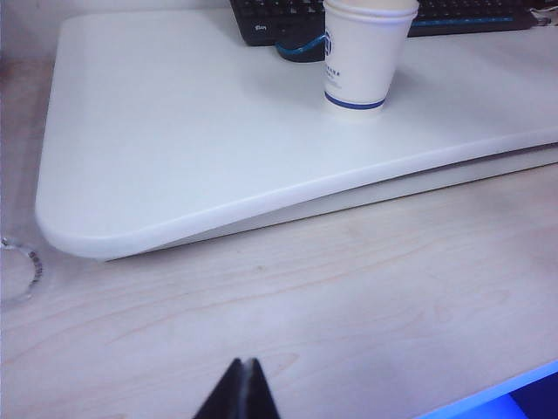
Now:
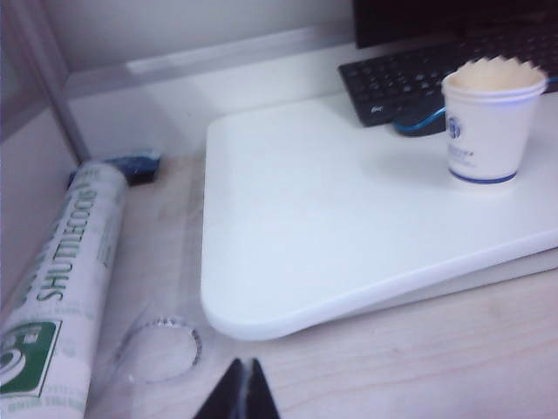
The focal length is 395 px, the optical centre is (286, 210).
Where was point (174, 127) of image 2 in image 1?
[19, 22]
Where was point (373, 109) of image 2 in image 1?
[257, 27]
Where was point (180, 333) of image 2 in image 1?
[14, 255]
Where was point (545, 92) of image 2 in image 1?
[418, 34]
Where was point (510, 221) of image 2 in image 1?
[373, 146]
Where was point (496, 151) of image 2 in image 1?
[368, 76]
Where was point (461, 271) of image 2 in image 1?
[325, 191]
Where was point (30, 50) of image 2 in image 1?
out of view
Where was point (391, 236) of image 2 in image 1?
[263, 154]
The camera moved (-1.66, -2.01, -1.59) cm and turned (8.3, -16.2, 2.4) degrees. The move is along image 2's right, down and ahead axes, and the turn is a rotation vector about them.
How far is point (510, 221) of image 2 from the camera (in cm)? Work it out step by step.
Match in image 1: (373, 146)
Lens distortion: small
Corrected for the turn = (373, 146) rotated by (-8.3, 16.2, -2.4) degrees = (497, 194)
Parallax in y = 194 − 221 = -27 px
Pixels from centre = 194 − 210 = -16 px
Depth = (focal length × move down − pixels from centre × move ahead) / parallax = (395 × (-2.01) − (-16) × (-1.59)) / (-27) = (-793.95 − 25.44) / (-27) = -819.39 / (-27) = 30.3 cm
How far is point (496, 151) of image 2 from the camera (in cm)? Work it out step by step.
Match in image 1: (368, 76)
Lens distortion: small
Corrected for the turn = (368, 76) rotated by (-8.3, 16.2, -2.4) degrees = (484, 121)
Parallax in y = 121 − 151 = -30 px
Pixels from centre = 121 − 210 = -89 px
Depth = (focal length × move down − pixels from centre × move ahead) / parallax = (395 × (-2.01) − (-89) × (-1.59)) / (-30) = (-793.95 − 141.51) / (-30) = -935.46 / (-30) = 31.2 cm
